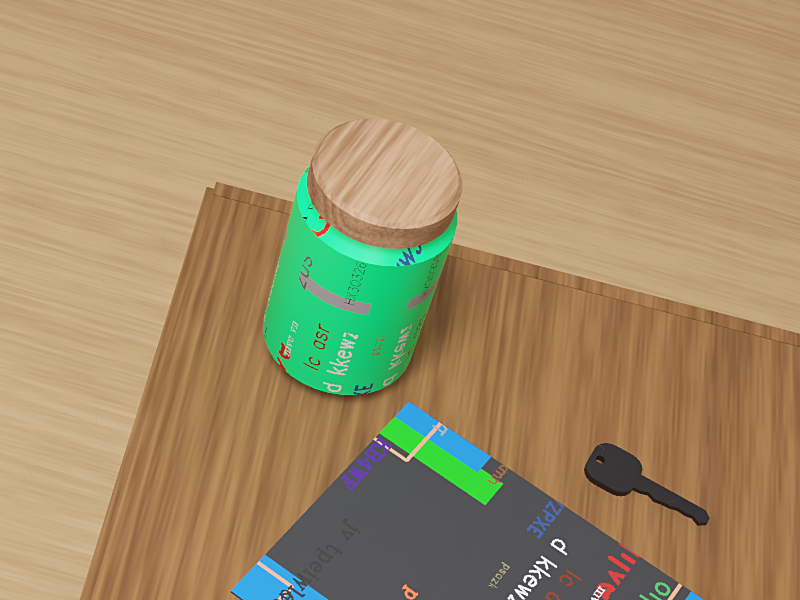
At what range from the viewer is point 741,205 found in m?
1.387

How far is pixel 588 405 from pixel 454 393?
0.059 m

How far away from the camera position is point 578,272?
4.273ft

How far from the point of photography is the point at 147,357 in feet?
3.832

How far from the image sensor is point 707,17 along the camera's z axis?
5.024 ft

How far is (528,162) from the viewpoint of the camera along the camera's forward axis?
4.482ft

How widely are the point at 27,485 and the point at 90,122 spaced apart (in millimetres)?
310

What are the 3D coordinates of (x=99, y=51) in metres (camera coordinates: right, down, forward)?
(-0.215, -0.178, 1.343)

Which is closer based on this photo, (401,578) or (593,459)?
(401,578)

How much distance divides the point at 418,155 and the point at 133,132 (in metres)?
0.606

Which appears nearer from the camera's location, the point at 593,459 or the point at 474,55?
the point at 593,459

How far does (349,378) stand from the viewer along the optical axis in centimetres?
75.9

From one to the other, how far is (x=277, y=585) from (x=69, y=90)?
0.698 meters

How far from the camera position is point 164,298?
1203 mm

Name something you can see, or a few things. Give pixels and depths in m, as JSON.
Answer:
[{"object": "key", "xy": [628, 478], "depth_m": 0.774}]

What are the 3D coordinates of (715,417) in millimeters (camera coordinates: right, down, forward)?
(136, 51, 812)

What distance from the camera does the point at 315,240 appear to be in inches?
28.10

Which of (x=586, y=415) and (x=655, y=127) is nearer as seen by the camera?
(x=586, y=415)
